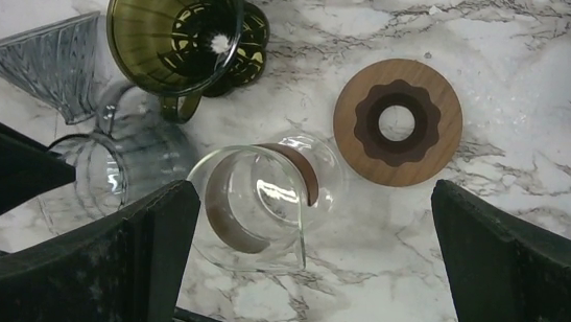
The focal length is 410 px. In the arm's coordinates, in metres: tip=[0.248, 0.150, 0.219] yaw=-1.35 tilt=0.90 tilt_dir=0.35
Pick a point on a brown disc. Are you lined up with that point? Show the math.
Brown disc: pixel (395, 82)
Spot straight below the gripper: (361, 165)
Offset right in the picture ≈ 0.029 m
Offset up in the picture ≈ 0.063 m
Picture right, in the arm's axes = (cos(yaw), sin(yaw)) = (cos(-1.35), sin(-1.35)) = (0.219, -0.976)
Picture up, in the arm's axes = (-sin(yaw), cos(yaw)) = (0.976, 0.219)
Move = offset right × picture right + offset up × picture up = 0.029 × (0.219, -0.976) + 0.063 × (0.976, 0.219) = (0.068, -0.015) m
New position = tip + move = (0.248, 0.150) + (0.068, -0.015) = (0.316, 0.135) m
Length of the move = √(0.068² + (-0.015)²) = 0.070 m
Lined up (within 0.02 m)? 0.070 ≥ 0.02, so no
